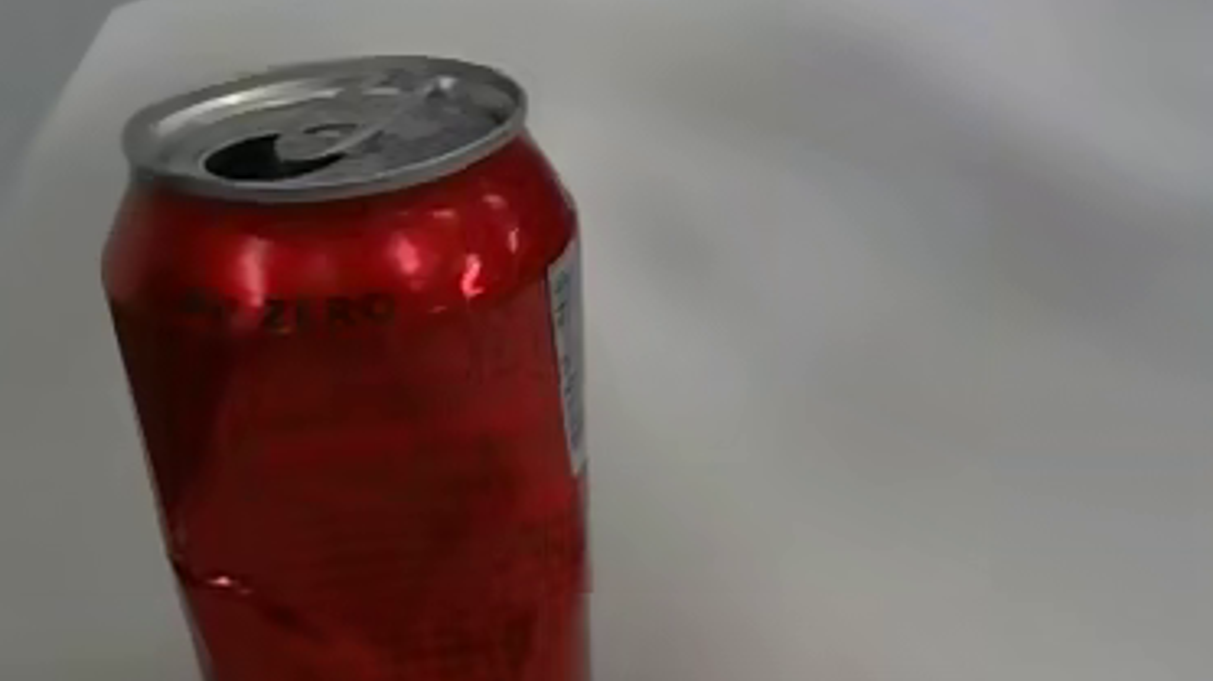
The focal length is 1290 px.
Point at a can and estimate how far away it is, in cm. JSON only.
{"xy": [353, 360], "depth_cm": 15.6}
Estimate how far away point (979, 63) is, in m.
0.601
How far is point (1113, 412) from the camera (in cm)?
33.4
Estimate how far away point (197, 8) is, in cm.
78.3
